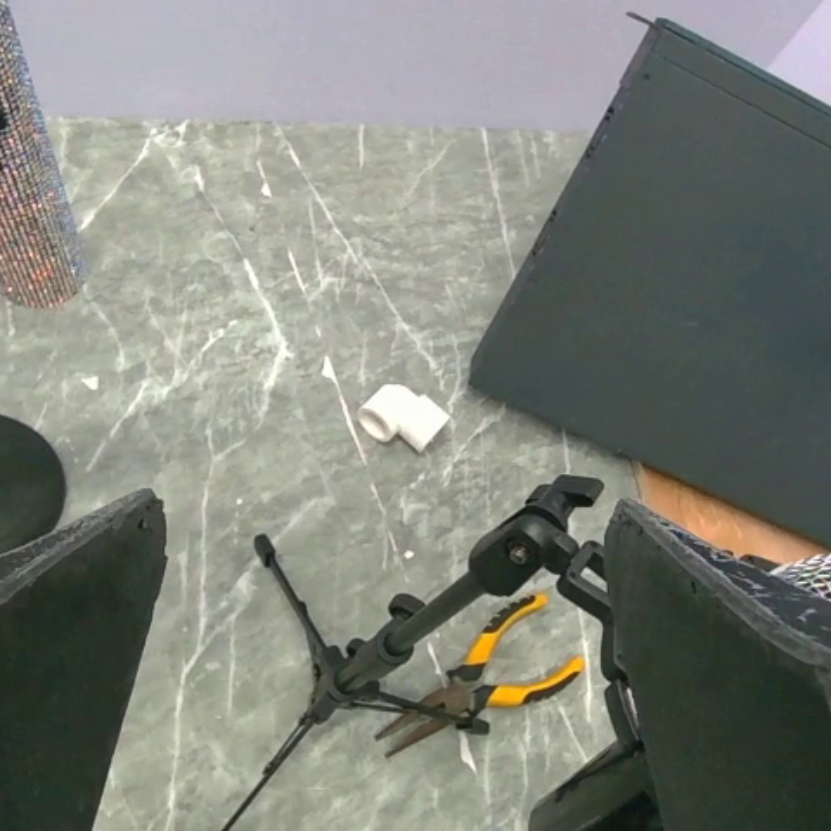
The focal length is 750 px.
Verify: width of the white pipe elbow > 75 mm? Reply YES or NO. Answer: NO.
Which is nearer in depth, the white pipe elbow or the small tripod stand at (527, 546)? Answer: small tripod stand
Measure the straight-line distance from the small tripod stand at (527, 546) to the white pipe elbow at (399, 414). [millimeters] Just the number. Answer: 345
